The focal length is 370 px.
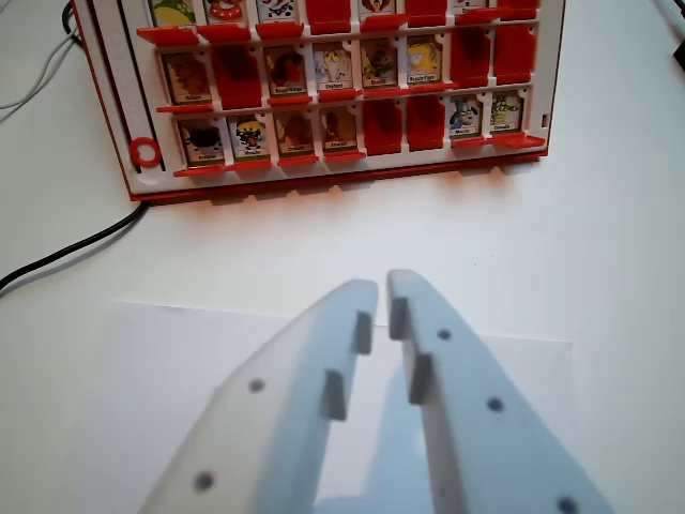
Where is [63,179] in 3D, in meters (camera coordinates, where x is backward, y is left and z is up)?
(-0.269, 0.205, 0.049)

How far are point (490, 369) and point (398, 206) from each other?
0.692 feet

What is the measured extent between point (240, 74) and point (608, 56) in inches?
12.78

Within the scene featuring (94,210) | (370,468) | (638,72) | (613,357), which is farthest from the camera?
(638,72)

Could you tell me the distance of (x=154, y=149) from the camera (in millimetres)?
248

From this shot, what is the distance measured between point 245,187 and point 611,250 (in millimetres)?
264

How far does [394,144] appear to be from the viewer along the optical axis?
0.870 ft

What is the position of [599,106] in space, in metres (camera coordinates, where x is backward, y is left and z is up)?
(-0.313, -0.213, 0.118)

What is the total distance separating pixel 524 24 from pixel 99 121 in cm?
31.6

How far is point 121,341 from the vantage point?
0.759ft

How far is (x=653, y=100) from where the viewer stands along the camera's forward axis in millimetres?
316

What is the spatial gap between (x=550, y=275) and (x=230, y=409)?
0.25 metres

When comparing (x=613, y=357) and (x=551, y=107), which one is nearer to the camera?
(x=613, y=357)

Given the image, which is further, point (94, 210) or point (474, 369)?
point (94, 210)

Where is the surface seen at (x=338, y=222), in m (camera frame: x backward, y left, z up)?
(-0.268, 0.006, 0.018)

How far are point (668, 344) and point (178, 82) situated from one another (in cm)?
35.9

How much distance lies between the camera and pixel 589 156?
0.29m

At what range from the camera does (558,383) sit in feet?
0.75

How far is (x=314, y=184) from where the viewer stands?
0.914ft

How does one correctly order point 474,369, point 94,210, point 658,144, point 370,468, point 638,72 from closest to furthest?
point 474,369 → point 370,468 → point 94,210 → point 658,144 → point 638,72

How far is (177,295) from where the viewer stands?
0.799 ft

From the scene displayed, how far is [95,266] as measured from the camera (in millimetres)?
249

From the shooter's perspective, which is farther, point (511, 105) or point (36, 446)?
point (511, 105)
